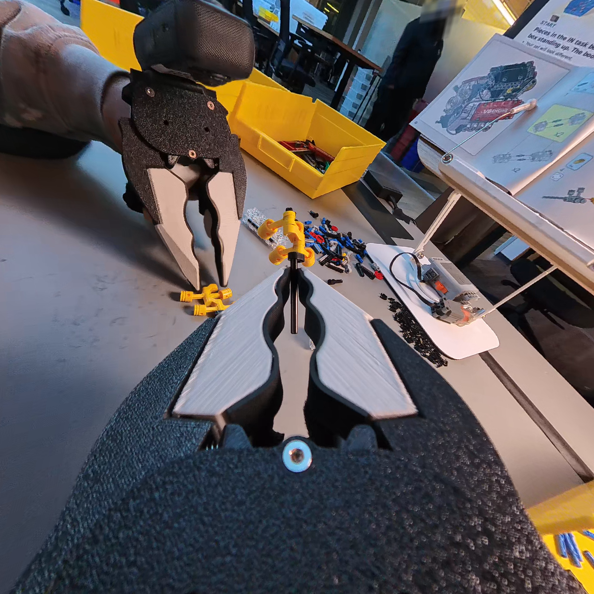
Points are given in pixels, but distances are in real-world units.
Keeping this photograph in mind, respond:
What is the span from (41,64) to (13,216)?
0.126 m

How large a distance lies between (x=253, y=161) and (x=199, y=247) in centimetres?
29.3

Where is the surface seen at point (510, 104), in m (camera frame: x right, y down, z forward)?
(0.249, -0.225, 0.291)

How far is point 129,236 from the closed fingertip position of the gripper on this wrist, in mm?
196

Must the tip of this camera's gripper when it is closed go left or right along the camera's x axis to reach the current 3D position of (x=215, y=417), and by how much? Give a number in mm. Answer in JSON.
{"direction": "left", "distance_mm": 21}

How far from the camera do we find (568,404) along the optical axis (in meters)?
0.361

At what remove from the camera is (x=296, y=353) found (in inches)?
9.22

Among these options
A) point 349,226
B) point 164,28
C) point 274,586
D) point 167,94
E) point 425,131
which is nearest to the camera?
point 274,586

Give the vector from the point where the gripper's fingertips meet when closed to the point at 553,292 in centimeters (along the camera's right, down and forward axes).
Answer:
(155.8, -1.3, 136.2)

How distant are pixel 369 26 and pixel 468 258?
18.568 feet

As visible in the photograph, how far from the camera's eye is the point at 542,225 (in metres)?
0.250

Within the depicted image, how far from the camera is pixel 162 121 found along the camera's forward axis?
0.185 metres

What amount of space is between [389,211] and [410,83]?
3138mm

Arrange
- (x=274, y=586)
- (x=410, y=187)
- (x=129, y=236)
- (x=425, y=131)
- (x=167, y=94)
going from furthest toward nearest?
(x=410, y=187), (x=425, y=131), (x=129, y=236), (x=167, y=94), (x=274, y=586)

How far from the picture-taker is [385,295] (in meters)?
0.352

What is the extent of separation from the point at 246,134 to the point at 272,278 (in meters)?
0.454

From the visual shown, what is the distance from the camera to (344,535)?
42 millimetres

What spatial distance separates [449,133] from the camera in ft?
1.064

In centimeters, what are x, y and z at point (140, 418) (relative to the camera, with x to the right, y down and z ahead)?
(-3.9, 3.0, 6.2)

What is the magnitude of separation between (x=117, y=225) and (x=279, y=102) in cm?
45.1

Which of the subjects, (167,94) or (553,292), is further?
(553,292)

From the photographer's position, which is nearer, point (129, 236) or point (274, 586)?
point (274, 586)

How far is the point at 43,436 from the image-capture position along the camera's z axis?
135mm

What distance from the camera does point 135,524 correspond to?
43mm

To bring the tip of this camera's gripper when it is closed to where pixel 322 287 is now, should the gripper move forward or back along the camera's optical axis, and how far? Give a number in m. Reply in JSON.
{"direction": "back", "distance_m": 0.036}

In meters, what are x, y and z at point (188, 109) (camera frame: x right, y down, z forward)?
(-0.084, -0.146, 0.194)

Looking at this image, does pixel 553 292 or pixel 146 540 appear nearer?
pixel 146 540
